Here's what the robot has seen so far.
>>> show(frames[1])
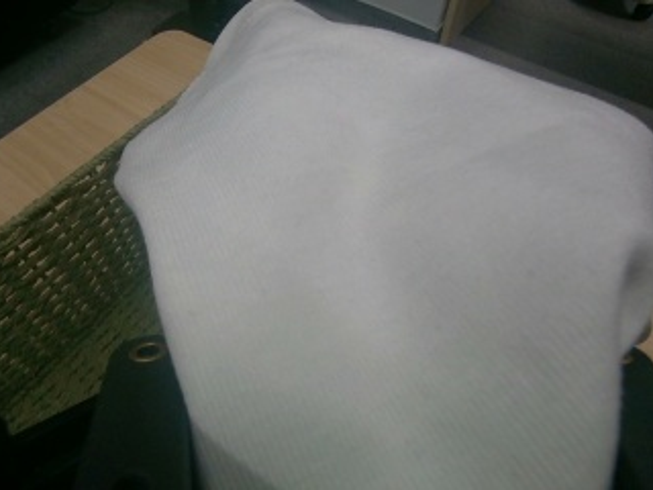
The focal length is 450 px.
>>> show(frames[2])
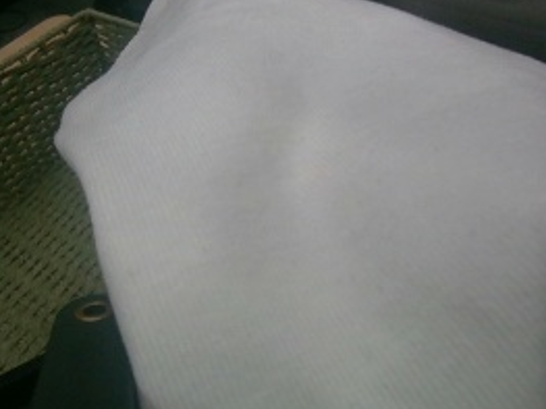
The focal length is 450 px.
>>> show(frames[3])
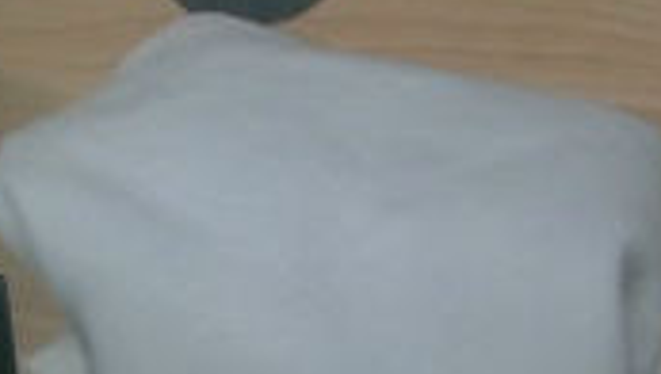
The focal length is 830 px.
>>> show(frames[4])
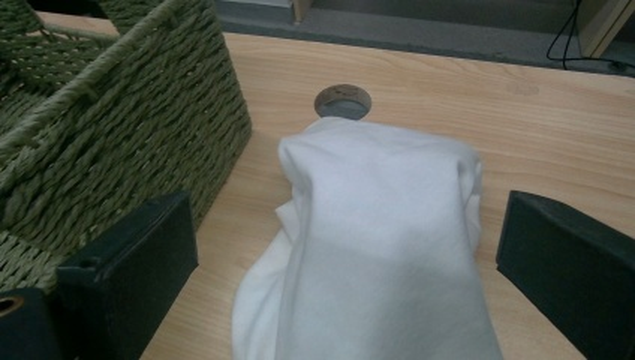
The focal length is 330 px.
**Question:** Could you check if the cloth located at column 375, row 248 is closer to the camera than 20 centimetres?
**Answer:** Yes.

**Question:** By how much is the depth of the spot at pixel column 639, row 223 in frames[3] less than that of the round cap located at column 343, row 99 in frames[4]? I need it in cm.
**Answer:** 19.8 centimetres.

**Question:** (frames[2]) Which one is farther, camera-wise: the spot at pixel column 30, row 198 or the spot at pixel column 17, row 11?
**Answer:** The spot at pixel column 17, row 11.

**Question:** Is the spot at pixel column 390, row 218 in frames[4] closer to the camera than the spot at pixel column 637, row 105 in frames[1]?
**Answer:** Yes.

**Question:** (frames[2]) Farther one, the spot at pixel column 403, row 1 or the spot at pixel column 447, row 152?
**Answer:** The spot at pixel column 403, row 1.

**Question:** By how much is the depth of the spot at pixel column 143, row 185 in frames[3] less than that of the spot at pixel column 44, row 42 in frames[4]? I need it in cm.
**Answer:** 15.5 centimetres.

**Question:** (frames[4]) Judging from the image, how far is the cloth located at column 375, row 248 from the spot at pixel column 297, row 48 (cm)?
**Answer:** 27.0 centimetres.

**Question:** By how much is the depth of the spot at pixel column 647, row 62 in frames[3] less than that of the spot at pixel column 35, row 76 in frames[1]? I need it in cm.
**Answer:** 113.9 centimetres.

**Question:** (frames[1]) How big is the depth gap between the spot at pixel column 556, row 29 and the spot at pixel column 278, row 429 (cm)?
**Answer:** 153.5 centimetres.

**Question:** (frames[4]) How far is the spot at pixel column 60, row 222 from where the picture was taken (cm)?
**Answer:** 13.1 centimetres.

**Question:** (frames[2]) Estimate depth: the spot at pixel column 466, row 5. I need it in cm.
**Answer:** 175.5 centimetres.

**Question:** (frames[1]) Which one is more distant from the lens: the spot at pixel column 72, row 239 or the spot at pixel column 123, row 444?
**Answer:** The spot at pixel column 72, row 239.

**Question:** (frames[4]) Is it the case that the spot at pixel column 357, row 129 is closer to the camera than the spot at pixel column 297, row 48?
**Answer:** Yes.

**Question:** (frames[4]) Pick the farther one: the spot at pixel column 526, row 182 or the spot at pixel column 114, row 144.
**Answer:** The spot at pixel column 526, row 182.

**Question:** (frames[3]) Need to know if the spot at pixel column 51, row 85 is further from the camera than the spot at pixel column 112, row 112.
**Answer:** Yes.

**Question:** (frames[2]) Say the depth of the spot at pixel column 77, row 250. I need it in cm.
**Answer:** 37.2 centimetres.

